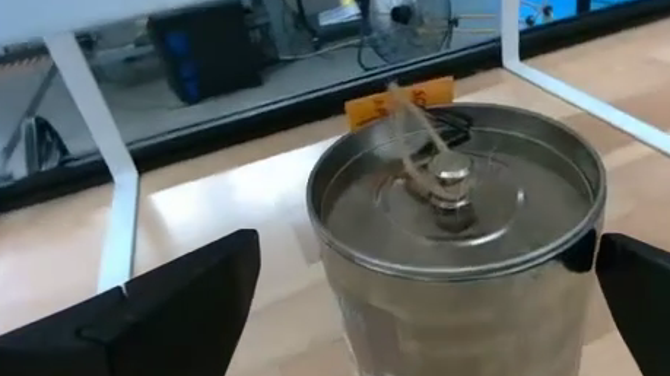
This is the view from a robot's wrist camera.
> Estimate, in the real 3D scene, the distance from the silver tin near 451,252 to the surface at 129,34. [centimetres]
Straight line: 333.2 cm.
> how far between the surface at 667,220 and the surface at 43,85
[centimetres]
roughly 393.2 cm
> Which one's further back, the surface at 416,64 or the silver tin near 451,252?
Farther: the surface at 416,64
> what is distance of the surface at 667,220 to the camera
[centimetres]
The depth is 21.7 cm.
